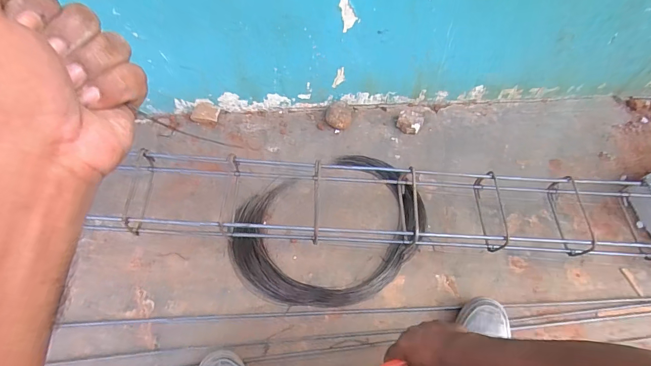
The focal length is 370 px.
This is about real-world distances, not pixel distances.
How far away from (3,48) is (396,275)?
29.05 inches

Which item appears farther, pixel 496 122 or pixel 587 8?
pixel 496 122

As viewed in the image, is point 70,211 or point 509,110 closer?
point 70,211

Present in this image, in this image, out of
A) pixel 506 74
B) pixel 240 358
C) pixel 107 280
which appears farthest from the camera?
pixel 506 74

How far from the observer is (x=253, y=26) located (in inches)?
31.73

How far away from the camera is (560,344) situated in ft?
1.221

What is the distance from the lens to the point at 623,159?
0.938 meters

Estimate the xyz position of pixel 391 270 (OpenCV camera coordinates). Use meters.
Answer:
(0.141, 0.186, 0.796)

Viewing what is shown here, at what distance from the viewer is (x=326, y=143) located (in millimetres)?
970

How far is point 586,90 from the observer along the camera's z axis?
100.9cm

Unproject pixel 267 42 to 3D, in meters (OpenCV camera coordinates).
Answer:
(-0.131, -0.316, 0.836)

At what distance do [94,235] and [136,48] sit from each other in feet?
1.372

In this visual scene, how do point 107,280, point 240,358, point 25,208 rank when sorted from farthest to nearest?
point 107,280 > point 240,358 > point 25,208

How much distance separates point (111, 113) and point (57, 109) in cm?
4.2

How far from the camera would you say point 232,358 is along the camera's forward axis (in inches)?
26.69

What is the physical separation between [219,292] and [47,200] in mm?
634

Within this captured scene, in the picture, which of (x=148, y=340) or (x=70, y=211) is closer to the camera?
(x=70, y=211)

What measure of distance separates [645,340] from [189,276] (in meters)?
0.935

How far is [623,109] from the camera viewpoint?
3.323 ft

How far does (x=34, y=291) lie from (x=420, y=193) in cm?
79.1

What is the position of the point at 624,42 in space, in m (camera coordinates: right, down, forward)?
(0.700, -0.330, 0.872)

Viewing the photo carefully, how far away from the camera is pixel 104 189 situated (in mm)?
849

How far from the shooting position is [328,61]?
0.873 m
